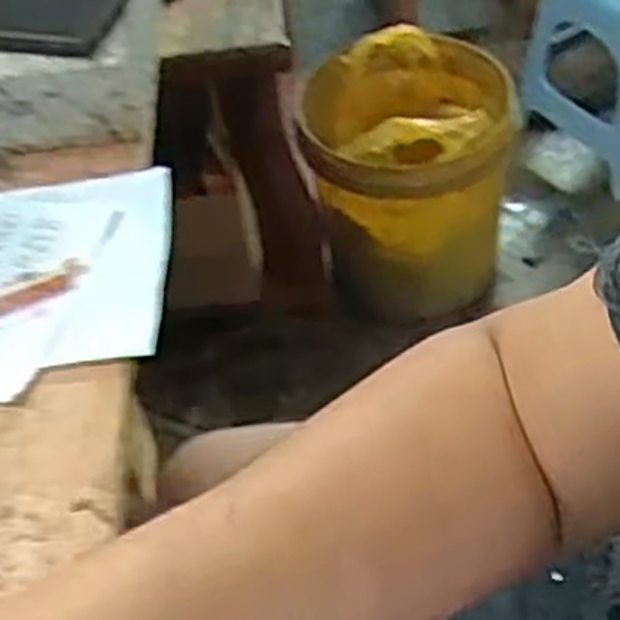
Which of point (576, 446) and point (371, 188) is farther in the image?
point (371, 188)

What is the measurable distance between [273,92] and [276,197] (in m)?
0.158

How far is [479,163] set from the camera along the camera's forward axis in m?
1.242

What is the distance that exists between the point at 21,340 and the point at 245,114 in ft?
2.141

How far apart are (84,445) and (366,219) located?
0.836m

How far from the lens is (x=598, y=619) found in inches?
19.25

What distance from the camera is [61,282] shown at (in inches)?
20.85

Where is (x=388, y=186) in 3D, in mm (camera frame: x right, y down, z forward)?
(94, -146, 1222)

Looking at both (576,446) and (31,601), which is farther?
(576,446)

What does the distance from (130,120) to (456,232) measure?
2.602ft

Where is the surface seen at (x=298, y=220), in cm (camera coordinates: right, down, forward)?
(-1.2, -11.0, 128.0)

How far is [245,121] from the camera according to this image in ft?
3.742

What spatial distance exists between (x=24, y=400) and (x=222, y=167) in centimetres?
71.7

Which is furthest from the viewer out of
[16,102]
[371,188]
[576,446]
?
[371,188]

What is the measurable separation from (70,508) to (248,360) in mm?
919

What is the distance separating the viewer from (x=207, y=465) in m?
0.711

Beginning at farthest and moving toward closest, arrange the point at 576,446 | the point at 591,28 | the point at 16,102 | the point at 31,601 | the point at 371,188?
1. the point at 591,28
2. the point at 371,188
3. the point at 16,102
4. the point at 576,446
5. the point at 31,601

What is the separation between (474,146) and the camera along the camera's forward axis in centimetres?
121.7

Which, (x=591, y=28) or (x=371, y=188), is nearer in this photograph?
(x=371, y=188)

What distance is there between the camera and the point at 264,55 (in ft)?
3.429

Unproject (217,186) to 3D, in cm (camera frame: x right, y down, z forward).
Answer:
(-10.3, -14.1, 119.8)

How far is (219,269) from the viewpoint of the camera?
1.275 meters

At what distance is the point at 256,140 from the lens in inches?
46.09
